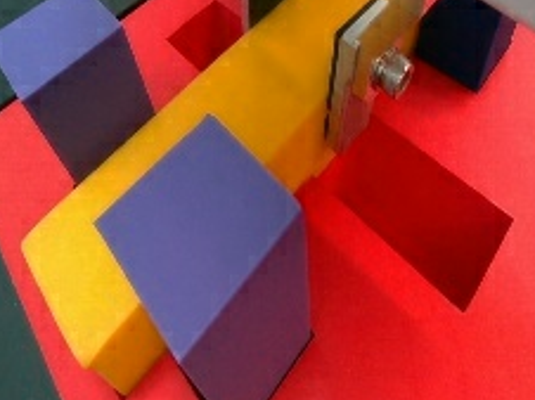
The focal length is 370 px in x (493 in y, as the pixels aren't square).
| the blue square post located at 207,240 size along longest axis | 57 mm. |
| distance from camera to the blue square post located at 207,240 | 70 mm. |
